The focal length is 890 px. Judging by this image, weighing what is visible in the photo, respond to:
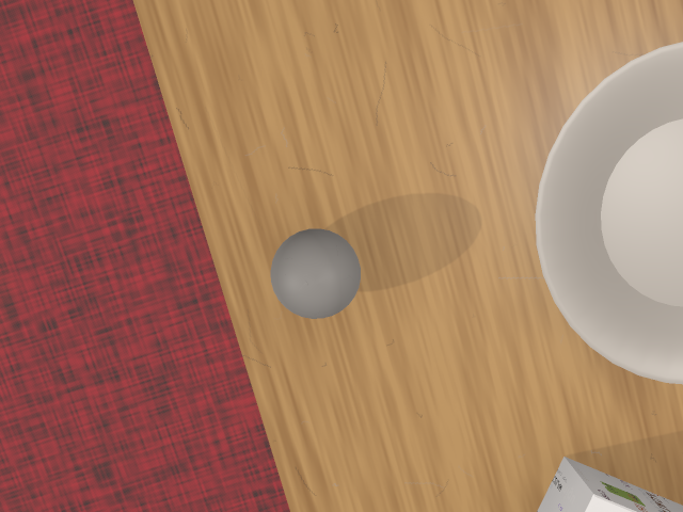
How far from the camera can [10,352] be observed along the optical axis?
0.444 m

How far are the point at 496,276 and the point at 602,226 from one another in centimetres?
5.8

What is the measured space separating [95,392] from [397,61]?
8.77 inches

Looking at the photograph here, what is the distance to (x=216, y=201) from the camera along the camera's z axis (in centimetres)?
43.5

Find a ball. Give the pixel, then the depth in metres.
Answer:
[315, 273], 0.400 metres

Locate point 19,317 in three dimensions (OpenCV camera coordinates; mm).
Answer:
(-159, 30, 441)

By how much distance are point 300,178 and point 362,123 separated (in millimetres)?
41

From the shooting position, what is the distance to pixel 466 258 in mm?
446

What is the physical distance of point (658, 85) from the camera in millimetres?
424

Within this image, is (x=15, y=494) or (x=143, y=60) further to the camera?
(x=15, y=494)

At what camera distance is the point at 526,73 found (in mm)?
433

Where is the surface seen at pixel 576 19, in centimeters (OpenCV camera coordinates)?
(11.4, -11.5, 43.0)

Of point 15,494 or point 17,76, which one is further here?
point 15,494

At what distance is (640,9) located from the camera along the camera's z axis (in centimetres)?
43.1

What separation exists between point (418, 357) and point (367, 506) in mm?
83

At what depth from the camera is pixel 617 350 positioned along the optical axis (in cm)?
43.9

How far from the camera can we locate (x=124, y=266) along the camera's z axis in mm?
440

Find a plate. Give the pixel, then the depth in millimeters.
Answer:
[681, 212], 443 millimeters
